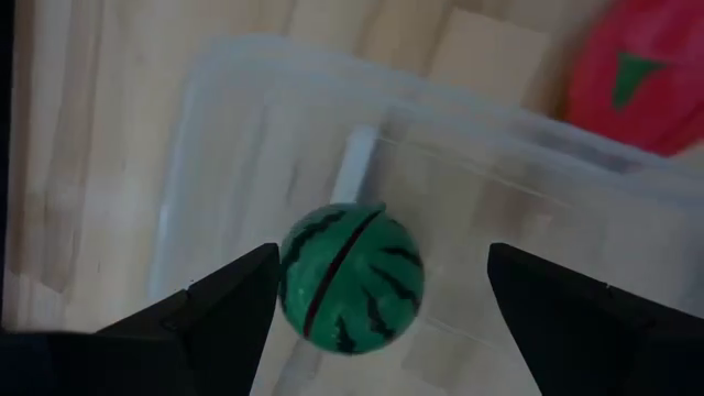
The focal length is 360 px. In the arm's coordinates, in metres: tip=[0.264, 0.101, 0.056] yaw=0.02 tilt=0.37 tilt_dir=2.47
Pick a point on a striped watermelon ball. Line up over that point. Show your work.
Striped watermelon ball: pixel (350, 289)
Where the gripper would land: (395, 252)
Offset right in the picture ≈ -0.013 m
Offset up in the picture ≈ -0.010 m
Picture right, in the arm's axes = (cos(yaw), sin(yaw)) = (cos(0.02), sin(0.02)) = (1.000, 0.020)
Picture up, in the arm's axes = (-sin(yaw), cos(yaw)) = (-0.020, 1.000)
Move = offset right · picture right + offset up · picture up = -0.013 · (1.000, 0.020) + (-0.010) · (-0.020, 1.000) = (-0.013, -0.010) m
Goal = tip + move = (0.264, 0.101) + (-0.013, -0.010) = (0.251, 0.091) m
Length of the move = √((-0.013)² + (-0.010)²) = 0.016 m
Lined up before the move (within 0.02 m)? 0.016 < 0.02, so yes
